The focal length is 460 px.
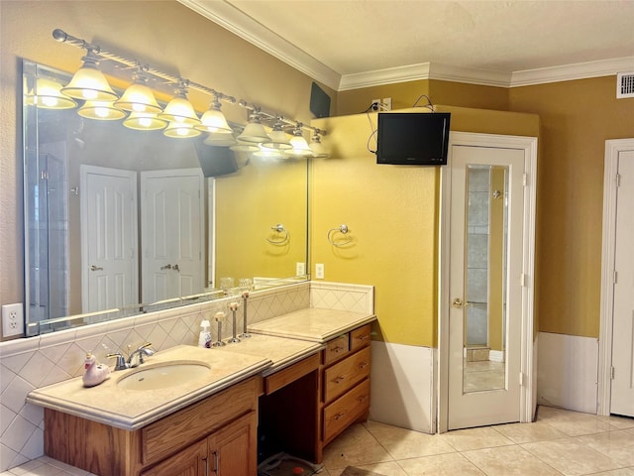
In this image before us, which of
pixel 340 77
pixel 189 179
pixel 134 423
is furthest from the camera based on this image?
pixel 340 77

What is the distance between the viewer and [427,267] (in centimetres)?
323

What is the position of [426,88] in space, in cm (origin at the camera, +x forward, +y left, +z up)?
(362, -87, 118)

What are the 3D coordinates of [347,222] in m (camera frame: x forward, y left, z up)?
(3.49, -0.23, 0.12)

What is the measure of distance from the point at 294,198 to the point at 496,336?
1.83m

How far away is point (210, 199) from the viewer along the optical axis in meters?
2.74

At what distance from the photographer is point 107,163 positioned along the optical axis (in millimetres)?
2080

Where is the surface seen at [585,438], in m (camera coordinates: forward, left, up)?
(3.18, -1.87, -1.40)

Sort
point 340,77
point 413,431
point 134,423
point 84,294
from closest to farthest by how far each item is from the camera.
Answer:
point 134,423, point 84,294, point 413,431, point 340,77

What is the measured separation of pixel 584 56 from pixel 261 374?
3.23 m

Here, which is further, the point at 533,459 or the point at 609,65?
the point at 609,65

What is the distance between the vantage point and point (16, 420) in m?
1.70

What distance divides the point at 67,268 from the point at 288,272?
5.77 feet

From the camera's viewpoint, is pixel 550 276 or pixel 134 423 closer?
pixel 134 423

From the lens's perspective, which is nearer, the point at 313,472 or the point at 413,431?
the point at 313,472

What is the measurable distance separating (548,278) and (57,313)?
3485mm

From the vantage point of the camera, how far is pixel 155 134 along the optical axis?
231 cm

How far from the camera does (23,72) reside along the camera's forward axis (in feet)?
5.65

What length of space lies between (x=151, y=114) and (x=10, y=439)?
4.74 feet

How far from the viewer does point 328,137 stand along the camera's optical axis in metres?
3.55

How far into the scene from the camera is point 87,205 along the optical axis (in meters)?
1.98

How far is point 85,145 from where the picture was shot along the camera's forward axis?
1965mm

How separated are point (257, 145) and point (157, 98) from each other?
2.73ft
